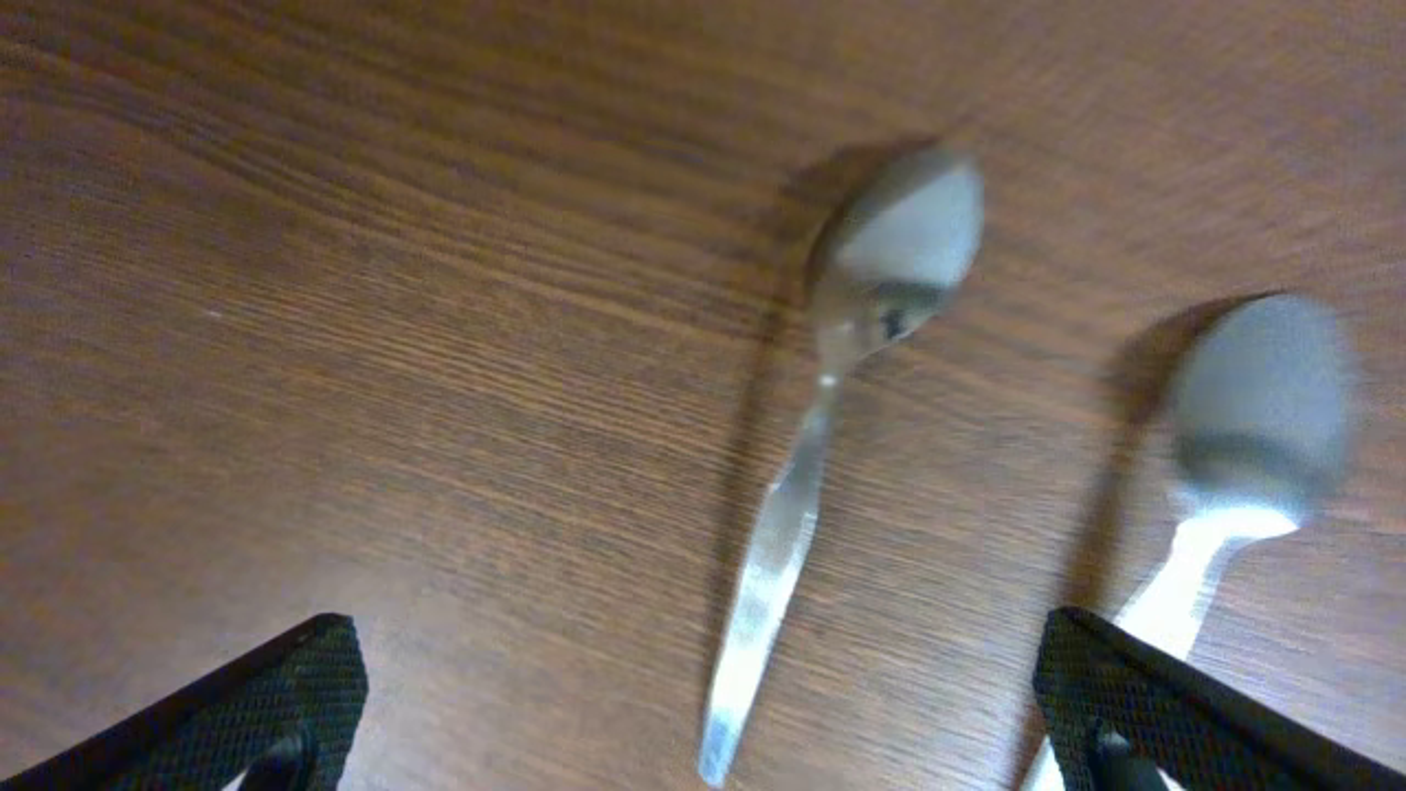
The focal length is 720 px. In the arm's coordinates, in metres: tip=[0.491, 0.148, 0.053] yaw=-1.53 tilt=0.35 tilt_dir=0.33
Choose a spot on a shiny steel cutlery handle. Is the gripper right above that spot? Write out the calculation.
Shiny steel cutlery handle: at (778, 546)
Going straight down, the gripper lands at: (728, 526)
Offset right in the picture ~ 0.011 m
Offset up in the picture ~ -0.004 m
Picture right, in the arm's axes = (cos(yaw), sin(yaw)) = (cos(-1.53), sin(-1.53)) = (0.041, -0.999)
Picture up, in the arm's axes = (-sin(yaw), cos(yaw)) = (0.999, 0.041)
Move = offset right * picture right + offset up * picture up = 0.011 * (0.041, -0.999) + (-0.004) * (0.999, 0.041) = (-0.004, -0.011) m
Goal = tip + move = (0.491, 0.148) + (-0.004, -0.011) = (0.487, 0.137) m
Length of the move = sqrt((-0.004)**2 + (-0.011)**2) = 0.012 m
Lined up (within 0.02 m)? 0.012 < 0.02, so yes
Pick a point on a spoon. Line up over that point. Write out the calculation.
Spoon: at (1262, 387)
Going straight down, the gripper lands at: (728, 526)
Offset right in the picture ~ 0.097 m
Offset up in the picture ~ 0.032 m
Picture right, in the arm's axes = (cos(yaw), sin(yaw)) = (cos(-1.53), sin(-1.53)) = (0.041, -0.999)
Picture up, in the arm's axes = (-sin(yaw), cos(yaw)) = (0.999, 0.041)
Move = offset right * picture right + offset up * picture up = 0.097 * (0.041, -0.999) + 0.032 * (0.999, 0.041) = (0.036, -0.096) m
Goal = tip + move = (0.491, 0.148) + (0.036, -0.096) = (0.527, 0.052) m
Length of the move = sqrt(0.036**2 + (-0.096)**2) = 0.103 m
Lined up to begin with (within 0.02 m)? 0.103 >= 0.02, so no
